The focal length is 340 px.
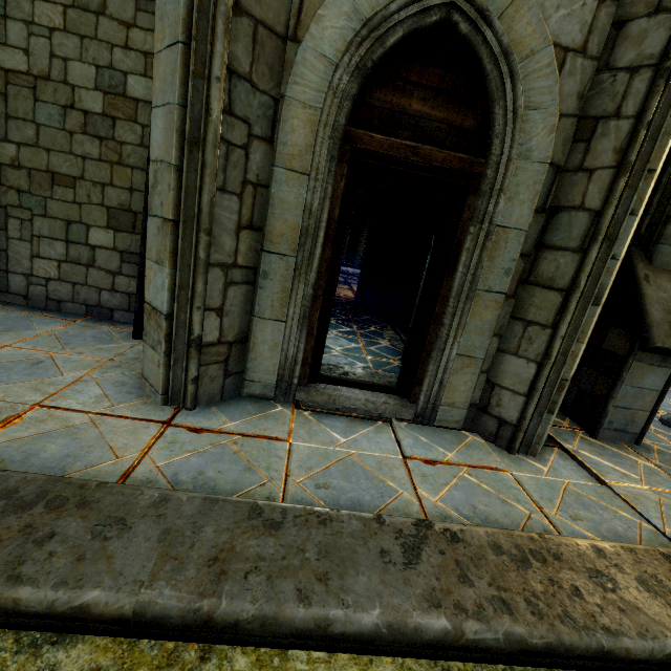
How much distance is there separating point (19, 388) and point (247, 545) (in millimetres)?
2777

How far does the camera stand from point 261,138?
293cm

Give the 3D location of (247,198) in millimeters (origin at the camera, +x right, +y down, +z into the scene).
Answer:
(-785, -1227, 3010)

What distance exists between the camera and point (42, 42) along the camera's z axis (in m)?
4.39

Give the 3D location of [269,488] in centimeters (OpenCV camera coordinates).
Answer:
(-49, 115, 253)

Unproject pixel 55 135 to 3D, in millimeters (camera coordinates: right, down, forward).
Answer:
(-3869, -2756, 4629)

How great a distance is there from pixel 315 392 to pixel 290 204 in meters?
1.98

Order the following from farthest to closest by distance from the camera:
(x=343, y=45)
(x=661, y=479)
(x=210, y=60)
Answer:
(x=661, y=479), (x=343, y=45), (x=210, y=60)

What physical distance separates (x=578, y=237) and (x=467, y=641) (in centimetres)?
332

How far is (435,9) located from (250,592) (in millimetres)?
4362

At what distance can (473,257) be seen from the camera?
133 inches

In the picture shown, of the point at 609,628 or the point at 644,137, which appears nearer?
the point at 609,628

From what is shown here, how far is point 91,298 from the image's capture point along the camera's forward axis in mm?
5125

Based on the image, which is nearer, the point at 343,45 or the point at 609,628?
the point at 609,628

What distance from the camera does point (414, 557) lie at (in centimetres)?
204

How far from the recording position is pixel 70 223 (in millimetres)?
4883

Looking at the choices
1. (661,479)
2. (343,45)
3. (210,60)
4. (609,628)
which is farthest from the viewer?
(661,479)

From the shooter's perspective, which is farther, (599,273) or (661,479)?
(661,479)

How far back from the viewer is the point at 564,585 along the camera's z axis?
6.75 feet

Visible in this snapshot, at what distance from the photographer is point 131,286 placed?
5121mm

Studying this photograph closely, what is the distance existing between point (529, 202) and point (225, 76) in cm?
291

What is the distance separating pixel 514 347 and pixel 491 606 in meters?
2.48

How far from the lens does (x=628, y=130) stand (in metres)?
2.90
